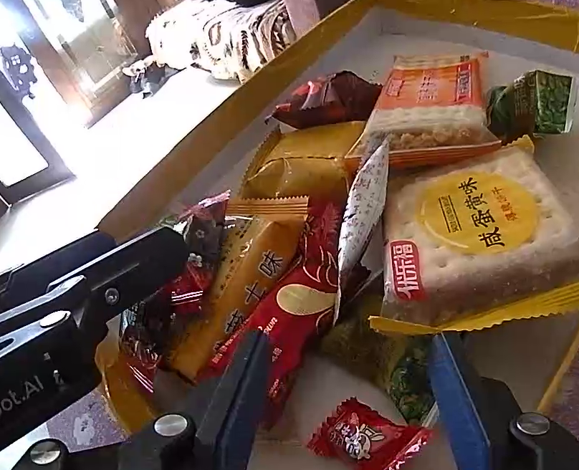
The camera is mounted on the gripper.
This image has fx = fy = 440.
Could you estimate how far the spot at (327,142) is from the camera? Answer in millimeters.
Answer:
About 222 mm
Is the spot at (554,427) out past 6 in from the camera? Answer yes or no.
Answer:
No
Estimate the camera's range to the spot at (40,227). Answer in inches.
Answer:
About 84.4 in
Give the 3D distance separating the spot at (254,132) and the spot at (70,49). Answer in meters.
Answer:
About 2.912 m
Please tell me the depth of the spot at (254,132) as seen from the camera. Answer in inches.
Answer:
About 11.2 in
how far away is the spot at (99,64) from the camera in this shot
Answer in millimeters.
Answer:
About 2697 mm
